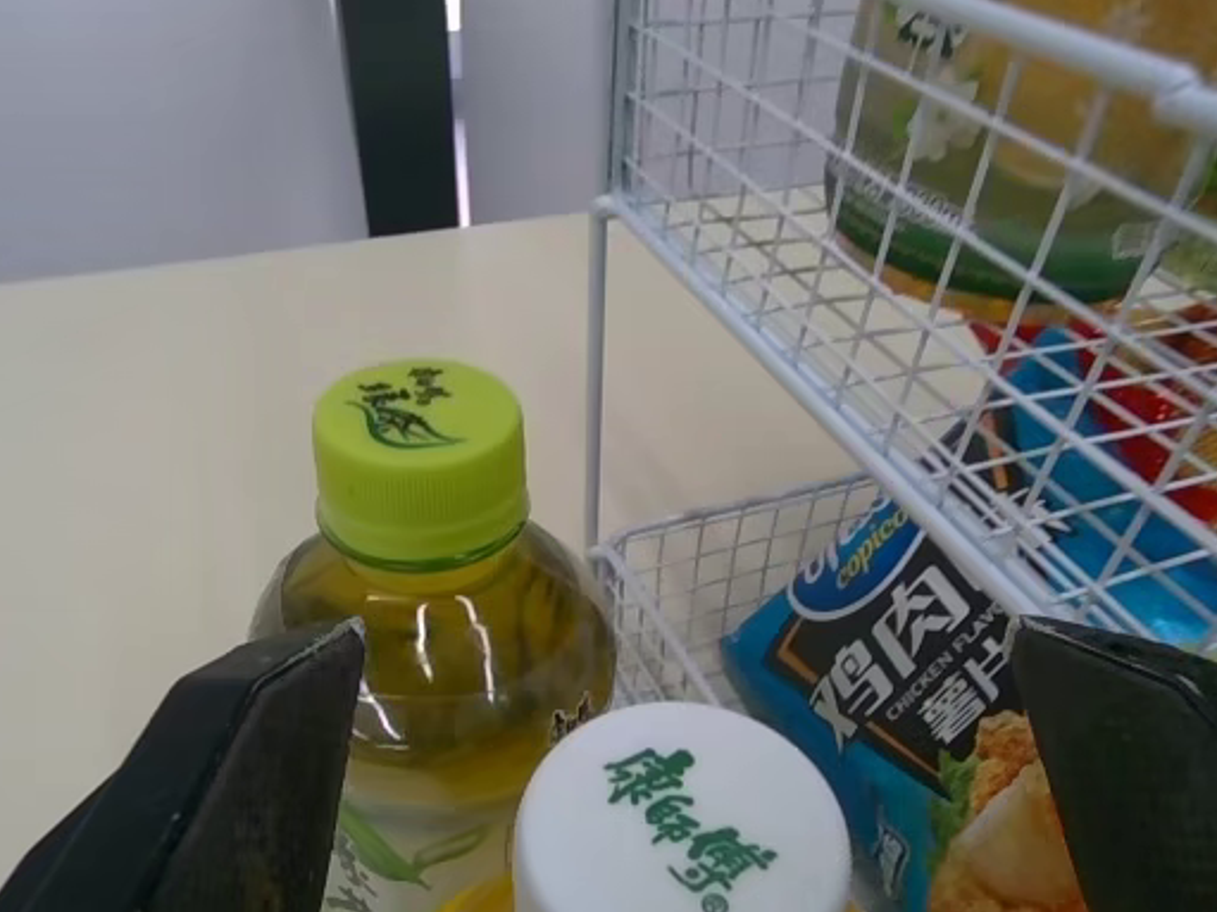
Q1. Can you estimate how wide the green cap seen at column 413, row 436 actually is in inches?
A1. 1.1 inches

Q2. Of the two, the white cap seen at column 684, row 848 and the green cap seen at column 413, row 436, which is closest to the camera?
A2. The white cap is closer.

